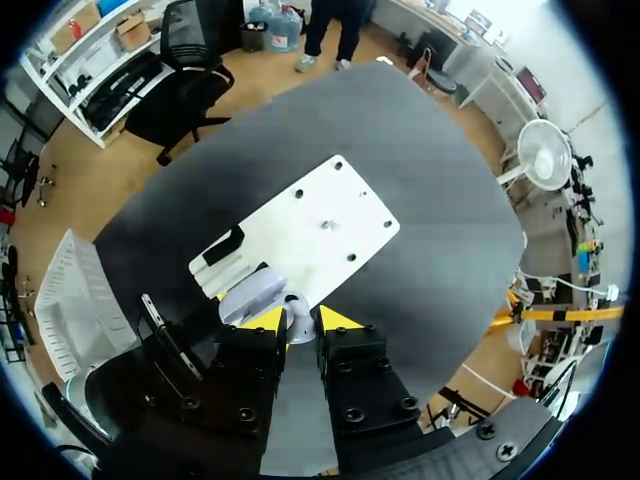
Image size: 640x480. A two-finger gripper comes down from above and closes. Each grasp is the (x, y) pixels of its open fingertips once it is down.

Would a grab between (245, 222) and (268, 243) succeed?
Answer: No

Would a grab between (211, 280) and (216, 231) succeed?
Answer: Yes

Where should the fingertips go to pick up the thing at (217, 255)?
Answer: [[218, 236], [236, 260]]

